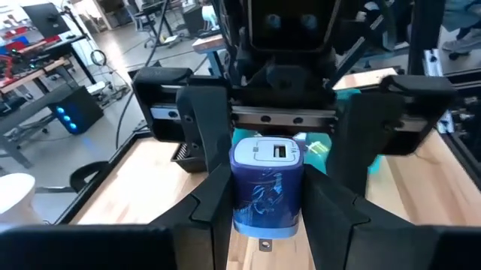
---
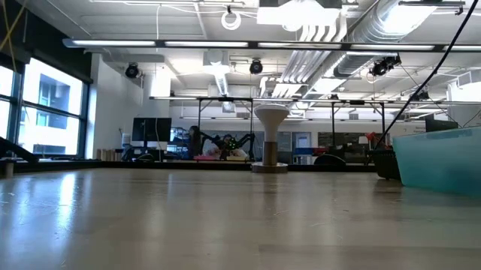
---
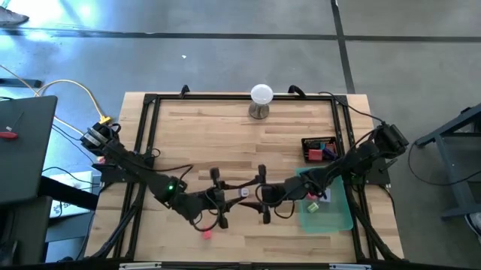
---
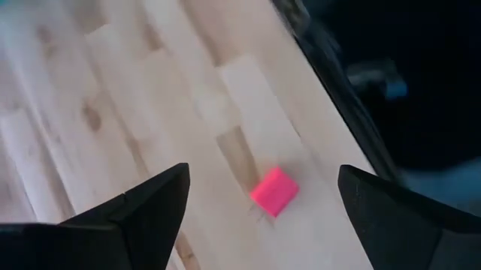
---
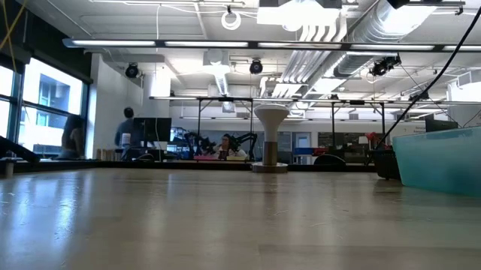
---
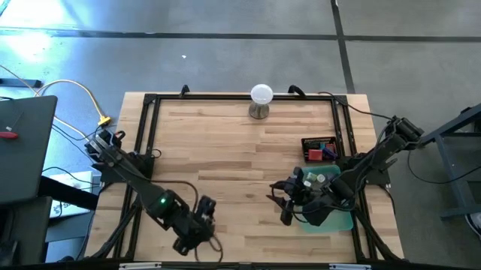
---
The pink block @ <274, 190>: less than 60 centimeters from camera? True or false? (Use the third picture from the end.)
True
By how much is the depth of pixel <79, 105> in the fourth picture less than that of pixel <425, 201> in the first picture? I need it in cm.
5.2 centimeters
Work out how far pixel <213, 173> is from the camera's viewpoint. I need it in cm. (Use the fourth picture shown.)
27.2 centimeters
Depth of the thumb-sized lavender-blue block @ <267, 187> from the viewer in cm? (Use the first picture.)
9.0 centimeters
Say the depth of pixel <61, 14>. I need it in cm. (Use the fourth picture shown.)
30.2 centimeters
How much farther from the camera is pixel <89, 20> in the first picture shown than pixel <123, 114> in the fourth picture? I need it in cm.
409.0 centimeters
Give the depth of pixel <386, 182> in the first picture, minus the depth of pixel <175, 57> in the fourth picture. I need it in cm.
9.4 centimeters
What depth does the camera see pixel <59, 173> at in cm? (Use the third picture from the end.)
28.0 centimeters
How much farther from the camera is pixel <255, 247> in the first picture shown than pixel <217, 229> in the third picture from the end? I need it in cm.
9.4 centimeters
